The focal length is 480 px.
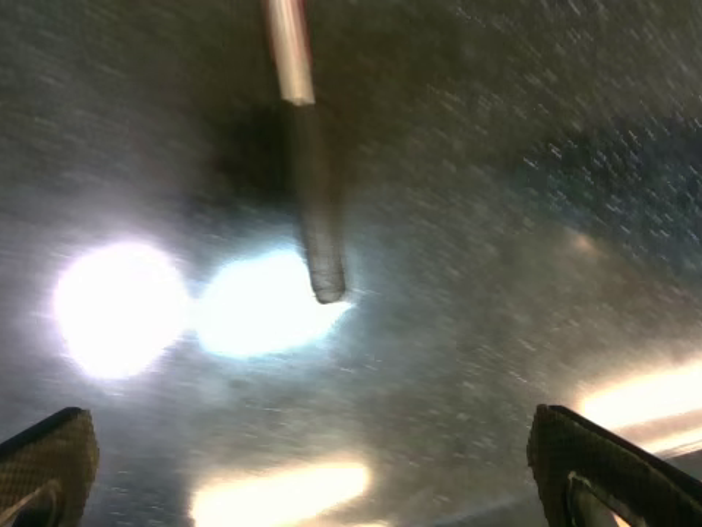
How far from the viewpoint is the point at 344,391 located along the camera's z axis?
0.218 metres

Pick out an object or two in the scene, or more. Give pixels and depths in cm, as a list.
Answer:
- hammer (316, 205): 19.4 cm

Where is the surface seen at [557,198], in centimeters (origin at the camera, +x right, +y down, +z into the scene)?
(8.9, -2.8, 21.6)

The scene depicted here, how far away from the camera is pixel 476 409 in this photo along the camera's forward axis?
0.235 meters

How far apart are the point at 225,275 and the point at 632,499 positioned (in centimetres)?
15.6

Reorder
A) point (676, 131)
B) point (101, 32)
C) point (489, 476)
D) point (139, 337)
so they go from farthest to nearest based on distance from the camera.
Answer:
point (489, 476) → point (676, 131) → point (139, 337) → point (101, 32)

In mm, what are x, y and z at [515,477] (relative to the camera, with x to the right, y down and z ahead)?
(84, 110, 250)

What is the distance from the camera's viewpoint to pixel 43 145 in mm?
168

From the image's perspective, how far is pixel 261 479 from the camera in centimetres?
22.1

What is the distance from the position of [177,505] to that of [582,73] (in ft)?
0.853

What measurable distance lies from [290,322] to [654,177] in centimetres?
17.4

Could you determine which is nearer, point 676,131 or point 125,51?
point 125,51

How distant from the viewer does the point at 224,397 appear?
0.678 feet

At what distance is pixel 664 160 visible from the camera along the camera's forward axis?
22.2 cm

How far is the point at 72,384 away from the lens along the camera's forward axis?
191 millimetres

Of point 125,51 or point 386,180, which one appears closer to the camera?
point 125,51

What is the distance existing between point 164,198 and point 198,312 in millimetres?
49

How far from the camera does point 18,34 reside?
15.8 centimetres
